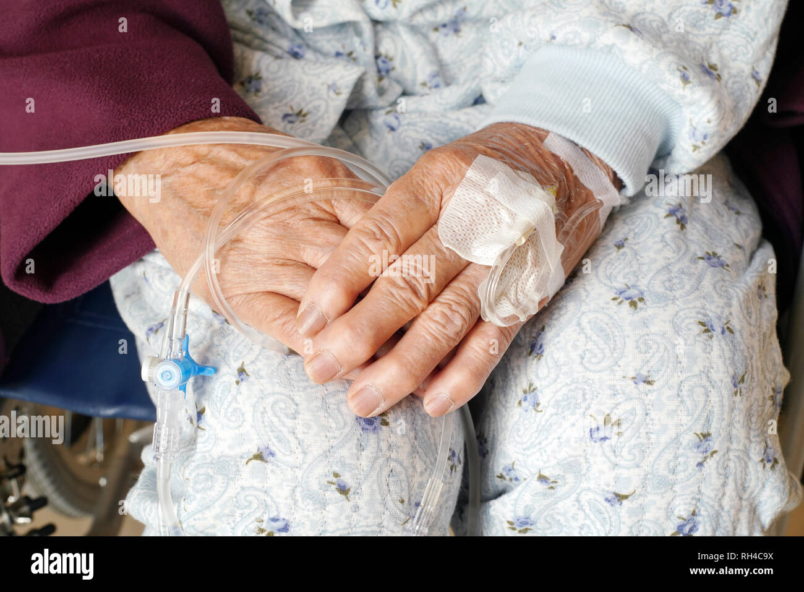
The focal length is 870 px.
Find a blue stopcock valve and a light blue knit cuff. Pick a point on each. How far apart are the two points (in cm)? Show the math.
Blue stopcock valve: at (174, 370), depth ≈ 41.2 cm
Light blue knit cuff: at (594, 107), depth ≈ 47.3 cm
Gap in the image plane ≈ 25.2 cm
Depth gap = 47.3 − 41.2 = 6.1 cm
Straight-line distance = √(gap in the image plane² + depth gap²) = √(25.2² + 6.1²) = 25.9 cm
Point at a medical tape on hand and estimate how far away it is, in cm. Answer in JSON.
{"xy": [515, 230], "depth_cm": 41.0}
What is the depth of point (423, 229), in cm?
42.5
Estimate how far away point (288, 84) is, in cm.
53.8
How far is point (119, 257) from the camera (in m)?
0.485
